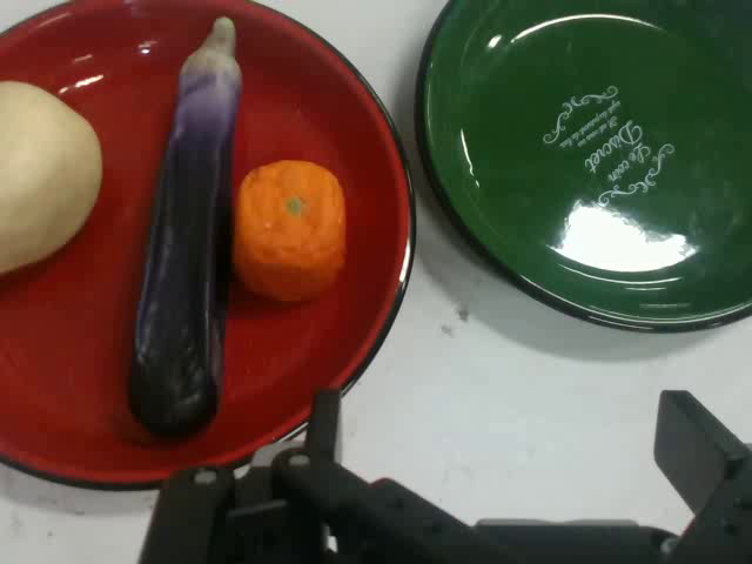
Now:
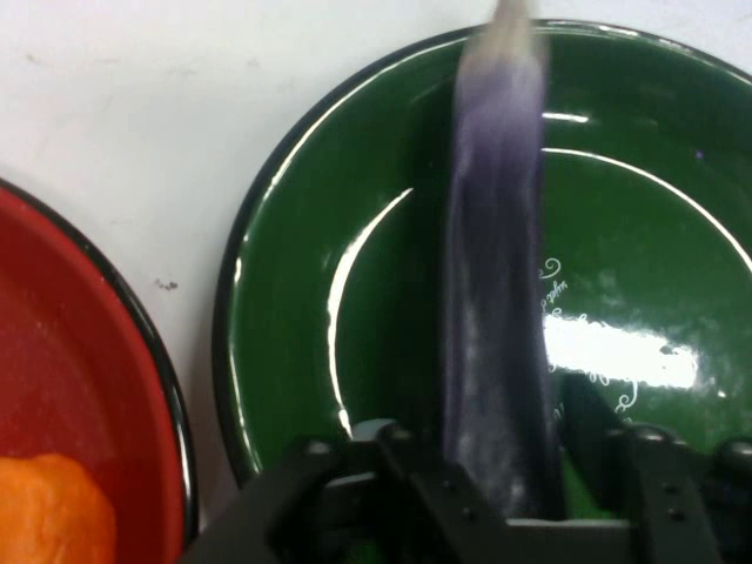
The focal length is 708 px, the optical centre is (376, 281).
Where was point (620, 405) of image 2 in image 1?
[648, 168]
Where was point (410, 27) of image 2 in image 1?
out of view
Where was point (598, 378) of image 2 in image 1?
[635, 152]
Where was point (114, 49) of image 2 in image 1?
out of view
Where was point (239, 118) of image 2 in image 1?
out of view
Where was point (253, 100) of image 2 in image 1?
out of view
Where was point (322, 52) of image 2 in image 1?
out of view
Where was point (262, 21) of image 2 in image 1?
out of view
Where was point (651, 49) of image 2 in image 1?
out of view
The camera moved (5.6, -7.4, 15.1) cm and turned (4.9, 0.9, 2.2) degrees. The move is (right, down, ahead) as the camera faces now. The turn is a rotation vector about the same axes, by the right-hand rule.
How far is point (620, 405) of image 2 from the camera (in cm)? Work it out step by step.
Match in image 1: (648, 168)
Lens distortion: small
Without the rotation = (648, 168) rotated by (-4.9, -0.9, -2.2) degrees = (629, 220)
Parallax in y = 220 - 405 = -185 px
Pixels from centre = 220 - 281 = -61 px
Depth = (focal length * move down - pixels from centre * move ahead) / parallax = (708 * (-7.4) - (-61) * 15.1) / (-185) = (-5239.2 - (-921.1)) / (-185) = -4318.1 / (-185) = 23.3 cm
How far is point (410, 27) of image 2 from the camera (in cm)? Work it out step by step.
Match in image 1: out of view, so can't triangulate
Depth ≈ 28.2 cm
